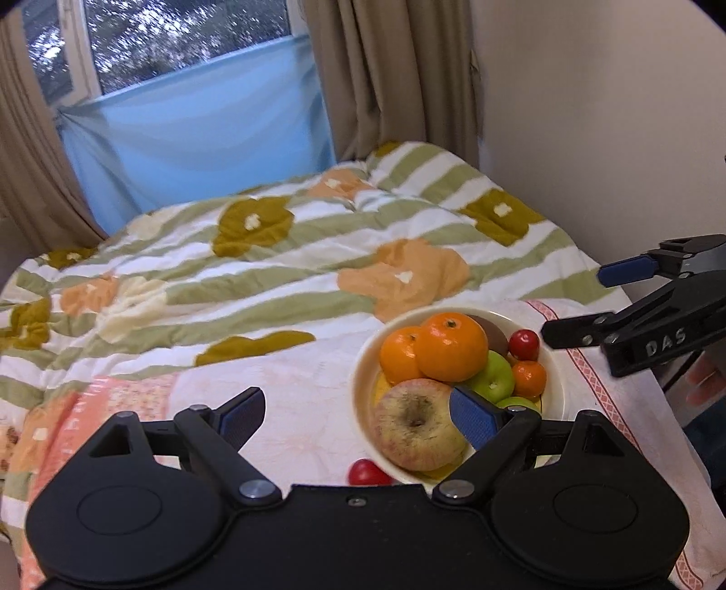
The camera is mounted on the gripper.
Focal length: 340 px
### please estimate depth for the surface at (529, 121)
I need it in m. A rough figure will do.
0.91 m

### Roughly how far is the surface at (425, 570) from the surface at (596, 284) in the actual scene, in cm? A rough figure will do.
73 cm

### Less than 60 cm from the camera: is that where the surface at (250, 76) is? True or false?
false

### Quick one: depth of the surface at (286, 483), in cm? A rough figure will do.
27 cm

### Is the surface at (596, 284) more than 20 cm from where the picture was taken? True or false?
true

